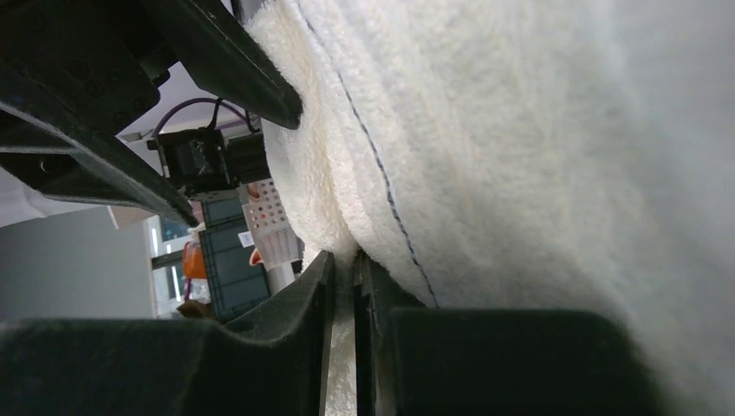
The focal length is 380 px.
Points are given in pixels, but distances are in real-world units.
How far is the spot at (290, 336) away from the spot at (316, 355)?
3.3 cm

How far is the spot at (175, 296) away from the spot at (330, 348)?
290.6 cm

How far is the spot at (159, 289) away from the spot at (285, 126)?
297.7 cm

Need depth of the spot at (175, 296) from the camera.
264.1 cm

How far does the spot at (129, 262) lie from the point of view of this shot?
272.9 cm

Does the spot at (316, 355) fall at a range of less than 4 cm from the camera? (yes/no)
no

